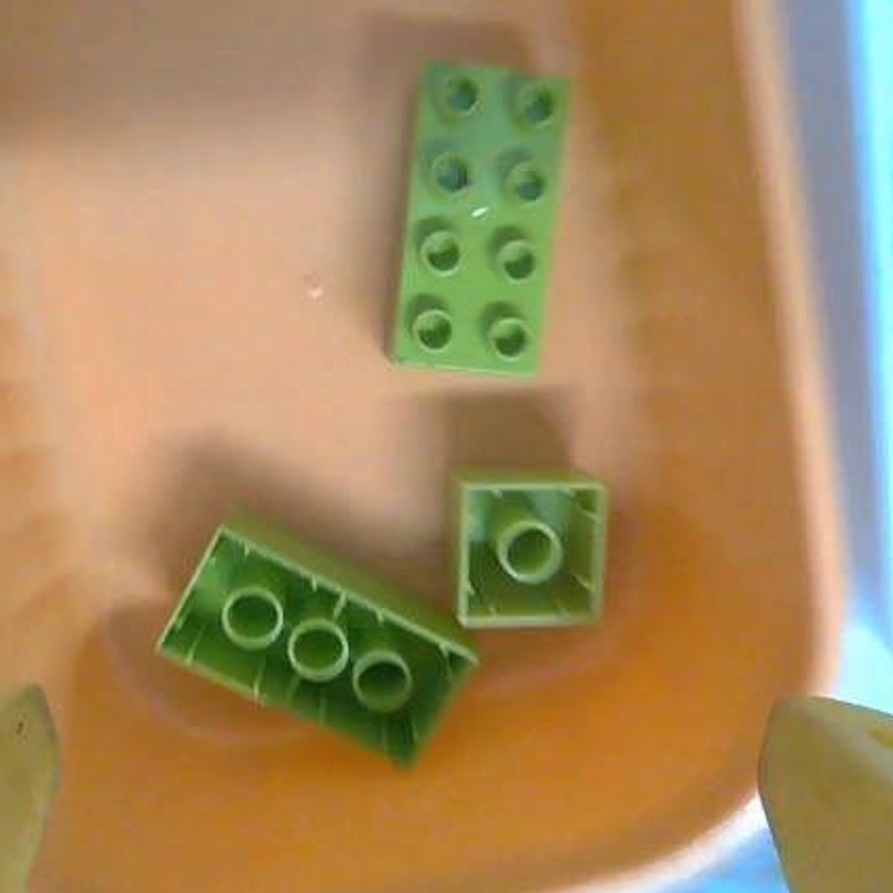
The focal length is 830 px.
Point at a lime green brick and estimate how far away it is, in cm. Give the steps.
Location: (528, 526)
Edges: (530, 471), (530, 625)
Apparent size = 625 - 471 = 154 px
Real size ≈ 3.4 cm
Depth = focal length · real size / apparent size = 830 · 3.4 / 154 = 18.3 cm
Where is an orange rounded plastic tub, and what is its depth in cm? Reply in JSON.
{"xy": [77, 174], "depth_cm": 18.7}
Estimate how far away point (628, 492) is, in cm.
20.4
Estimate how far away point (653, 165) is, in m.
0.176
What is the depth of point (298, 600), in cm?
18.6
